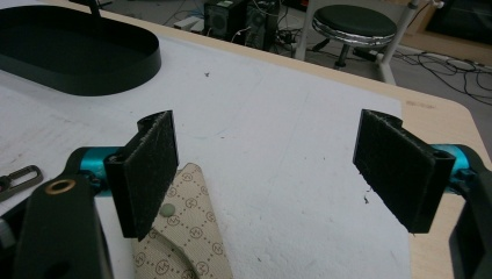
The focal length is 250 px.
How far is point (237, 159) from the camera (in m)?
0.261
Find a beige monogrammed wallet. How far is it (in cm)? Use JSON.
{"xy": [180, 252], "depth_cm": 16.3}
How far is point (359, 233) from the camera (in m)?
0.214
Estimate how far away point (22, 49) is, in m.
0.383
